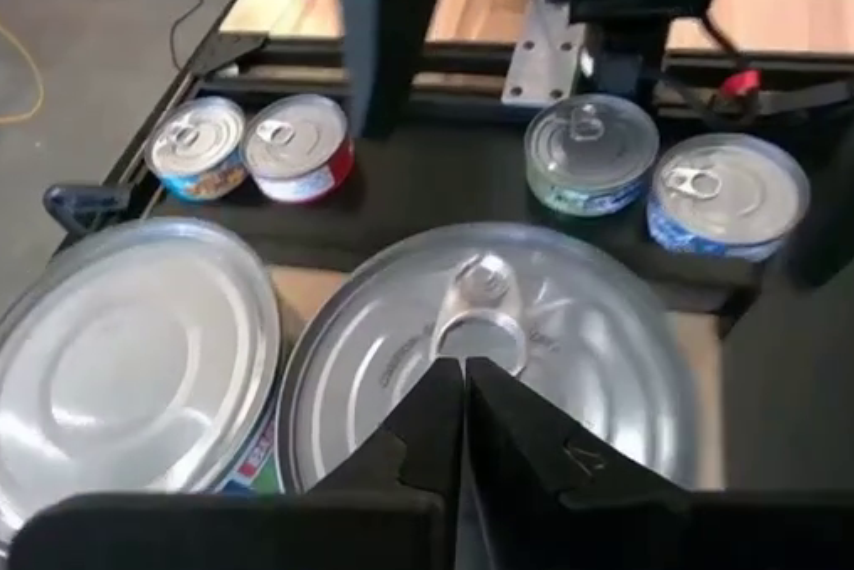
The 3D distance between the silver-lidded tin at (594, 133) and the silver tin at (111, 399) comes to 34.1 cm.
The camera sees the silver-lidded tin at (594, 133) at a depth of 37.3 cm.
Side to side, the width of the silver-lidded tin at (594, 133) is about 8.3 cm.
